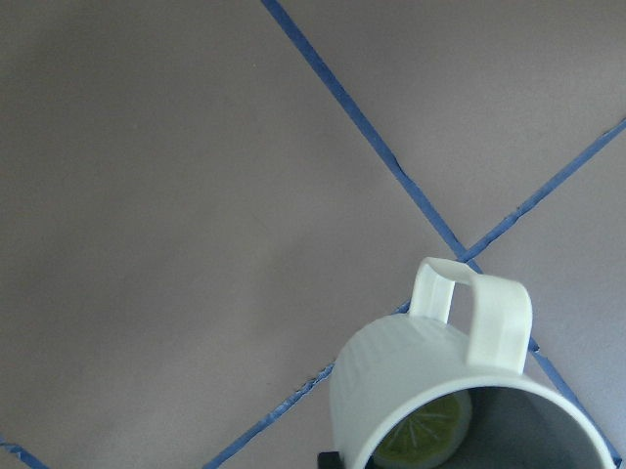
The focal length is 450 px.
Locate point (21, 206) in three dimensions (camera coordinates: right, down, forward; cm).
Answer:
(-21.9, -2.3, 34.0)

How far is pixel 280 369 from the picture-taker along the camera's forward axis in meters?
0.399

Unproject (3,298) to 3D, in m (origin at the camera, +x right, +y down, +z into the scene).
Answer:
(-0.241, 0.048, 0.352)

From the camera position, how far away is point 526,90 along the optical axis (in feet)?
1.239

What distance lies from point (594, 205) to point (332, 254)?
0.797 ft

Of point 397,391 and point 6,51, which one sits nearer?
point 397,391

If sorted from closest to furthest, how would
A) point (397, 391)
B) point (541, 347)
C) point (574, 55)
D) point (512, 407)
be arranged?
point (397, 391), point (512, 407), point (574, 55), point (541, 347)

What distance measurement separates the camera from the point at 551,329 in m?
0.431

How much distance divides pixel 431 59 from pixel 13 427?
45.6 cm

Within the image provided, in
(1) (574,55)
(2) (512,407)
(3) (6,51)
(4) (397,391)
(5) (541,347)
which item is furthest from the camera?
(5) (541,347)

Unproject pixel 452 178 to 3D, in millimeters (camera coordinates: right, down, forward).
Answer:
(117, -50, 385)

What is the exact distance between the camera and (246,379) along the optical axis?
39.6cm

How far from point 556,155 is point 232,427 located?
0.370m

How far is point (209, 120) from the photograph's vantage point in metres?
0.347

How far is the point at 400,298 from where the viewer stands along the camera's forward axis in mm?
401

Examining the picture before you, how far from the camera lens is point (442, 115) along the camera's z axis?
1.221ft

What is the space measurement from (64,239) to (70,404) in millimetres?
140

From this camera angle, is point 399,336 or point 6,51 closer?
point 399,336

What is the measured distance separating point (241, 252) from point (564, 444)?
0.271 meters

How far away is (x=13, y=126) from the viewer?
329mm

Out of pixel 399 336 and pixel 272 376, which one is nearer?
pixel 399 336

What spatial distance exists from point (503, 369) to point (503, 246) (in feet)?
0.891

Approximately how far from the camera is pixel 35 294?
35.5cm
